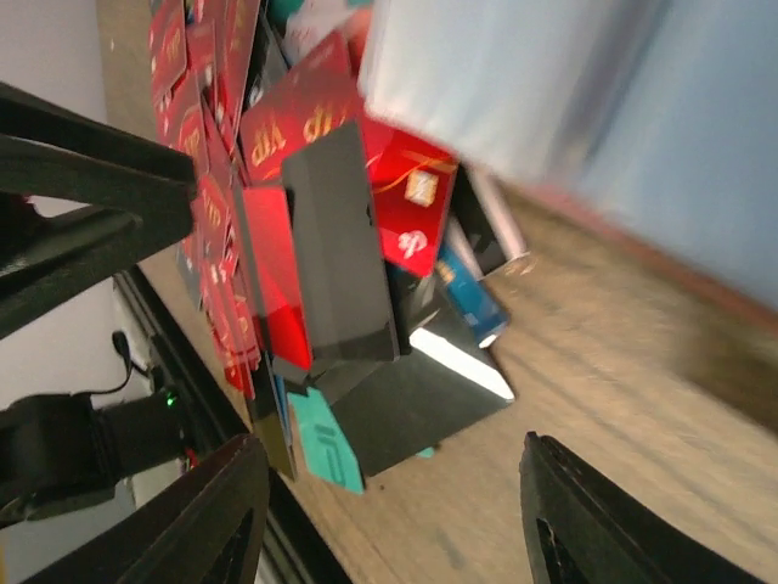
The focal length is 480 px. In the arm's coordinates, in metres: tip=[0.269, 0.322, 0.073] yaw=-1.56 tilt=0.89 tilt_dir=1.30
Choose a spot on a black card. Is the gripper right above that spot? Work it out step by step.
Black card: at (419, 389)
Where the gripper would land: (555, 387)
Offset right in the image ~ -0.047 m
Offset up in the image ~ -0.015 m
Image right, in the arm's axes = (cos(yaw), sin(yaw)) = (cos(-1.56), sin(-1.56)) = (0.011, -1.000)
Image up, in the arm's axes = (-sin(yaw), cos(yaw)) = (1.000, 0.011)
Move = offset right * image right + offset up * image up = -0.047 * (0.011, -1.000) + (-0.015) * (1.000, 0.011) = (-0.016, 0.047) m
New position = tip + move = (0.269, 0.322) + (-0.016, 0.047) = (0.253, 0.369) m
Distance to move = sqrt((-0.016)**2 + 0.047**2) = 0.050 m
Lined up (within 0.02 m)? 0.050 >= 0.02, so no
